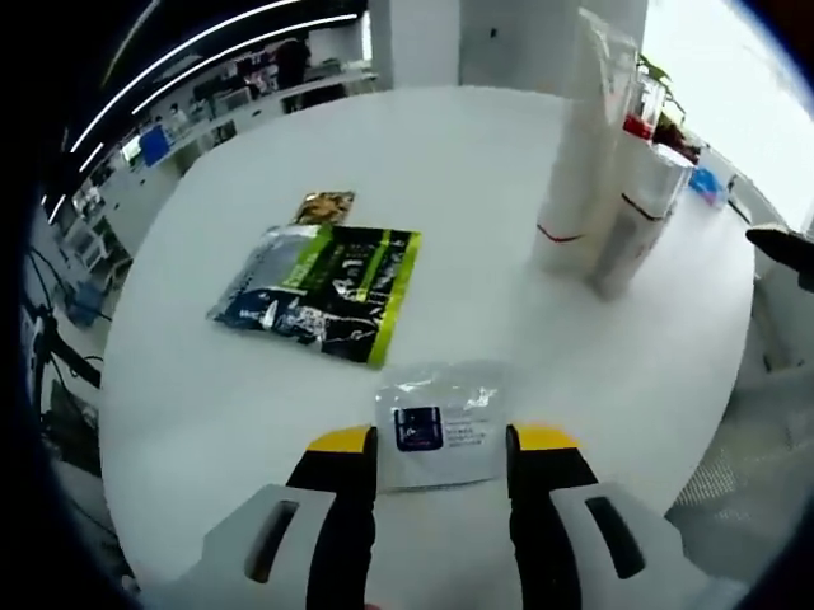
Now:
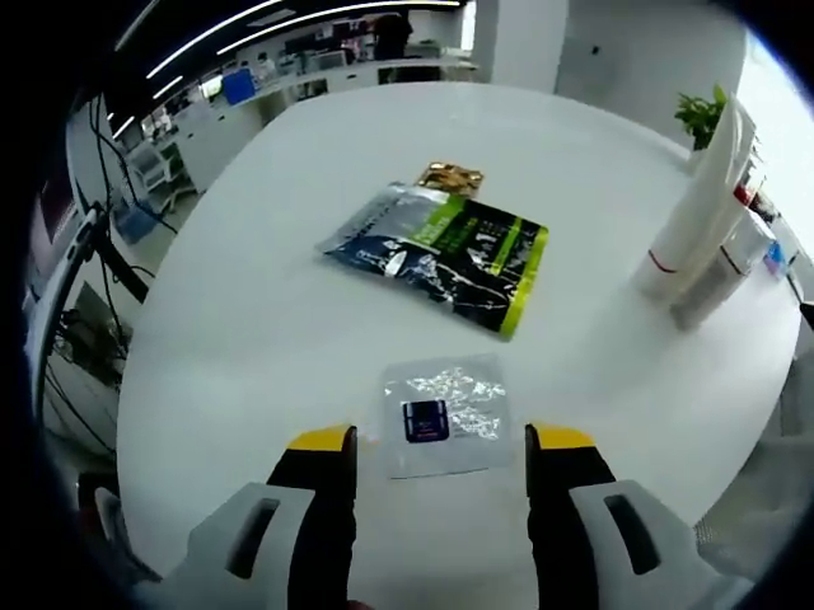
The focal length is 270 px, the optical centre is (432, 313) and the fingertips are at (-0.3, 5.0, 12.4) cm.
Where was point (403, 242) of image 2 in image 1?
[274, 291]
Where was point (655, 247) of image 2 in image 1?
[542, 219]
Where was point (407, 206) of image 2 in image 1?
[279, 250]
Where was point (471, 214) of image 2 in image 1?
[338, 241]
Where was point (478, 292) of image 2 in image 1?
[345, 325]
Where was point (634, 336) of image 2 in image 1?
[547, 316]
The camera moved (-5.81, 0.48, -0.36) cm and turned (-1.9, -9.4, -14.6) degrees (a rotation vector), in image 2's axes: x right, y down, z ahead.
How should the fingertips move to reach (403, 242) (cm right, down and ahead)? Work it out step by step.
Match in image 1: (274, 291)
Lens distortion: too large to triangulate
Depth by eye ≈ 19.8 cm
Right of the camera = (x - centre x) * depth / focal length = (403 - 432) * 19.8 / 270 = -2.1 cm
Down from the camera = (y - centre y) * depth / focal length = (242 - 313) * 19.8 / 270 = -5.2 cm
Offset = (right, down, depth) - fingertips = (-2.1, -5.2, 19.8) - (-0.3, 5.0, 12.4) = (-1.8, -10.2, 7.4) cm
Between the fingers? no
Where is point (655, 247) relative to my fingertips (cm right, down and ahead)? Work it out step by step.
Match in image 1: (542, 219)
Lens distortion: too large to triangulate
Depth by eye ≈ 15.3 cm
Right of the camera ≈ 17.5 cm
Down from the camera ≈ -5.2 cm
Offset = (right, down, depth) - fingertips = (17.5, -5.2, 15.3) - (-0.3, 5.0, 12.4) = (17.8, -10.2, 2.9) cm
Between the fingers? no
